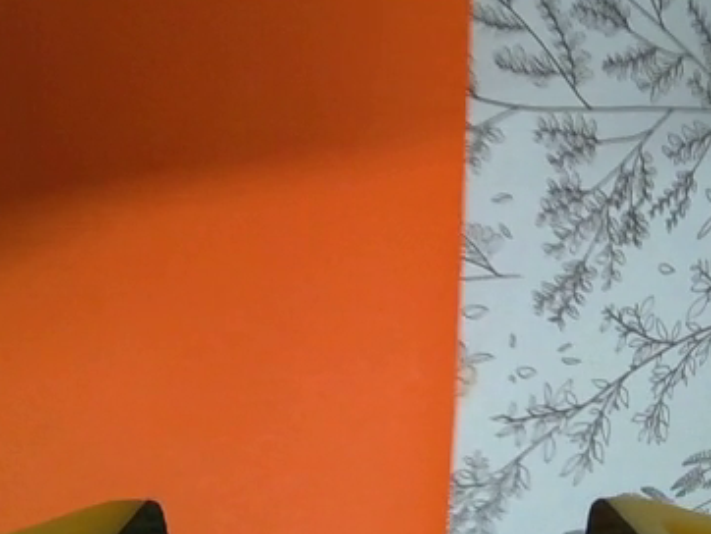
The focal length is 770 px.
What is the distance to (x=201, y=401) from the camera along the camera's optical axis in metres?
0.157

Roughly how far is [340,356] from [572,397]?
0.226ft

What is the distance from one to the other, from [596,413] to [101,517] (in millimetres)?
152

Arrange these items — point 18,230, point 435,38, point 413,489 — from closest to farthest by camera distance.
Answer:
1. point 18,230
2. point 435,38
3. point 413,489

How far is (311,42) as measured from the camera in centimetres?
15.2

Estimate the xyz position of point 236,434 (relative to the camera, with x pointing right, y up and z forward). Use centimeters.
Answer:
(-2.5, -3.5, 16.2)

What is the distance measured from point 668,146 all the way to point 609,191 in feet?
0.072

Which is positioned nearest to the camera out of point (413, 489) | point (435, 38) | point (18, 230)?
point (18, 230)

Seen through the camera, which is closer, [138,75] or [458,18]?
[138,75]

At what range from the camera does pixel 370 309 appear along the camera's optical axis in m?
0.170

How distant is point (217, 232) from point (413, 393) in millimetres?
61

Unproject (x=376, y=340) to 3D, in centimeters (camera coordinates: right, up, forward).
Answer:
(0.5, -1.6, 17.2)

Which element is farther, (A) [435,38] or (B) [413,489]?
(B) [413,489]

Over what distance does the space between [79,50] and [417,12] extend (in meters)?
0.069

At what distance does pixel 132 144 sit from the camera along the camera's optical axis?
142mm

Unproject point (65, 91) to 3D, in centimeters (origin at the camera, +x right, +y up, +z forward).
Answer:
(-5.2, 3.1, 13.6)

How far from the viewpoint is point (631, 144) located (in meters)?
0.192

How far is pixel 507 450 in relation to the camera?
0.194 meters

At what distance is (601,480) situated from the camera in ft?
0.689

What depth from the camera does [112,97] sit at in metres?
0.139

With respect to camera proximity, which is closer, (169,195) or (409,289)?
(169,195)

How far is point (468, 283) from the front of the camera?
179 millimetres

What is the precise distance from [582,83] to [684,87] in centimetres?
3.4
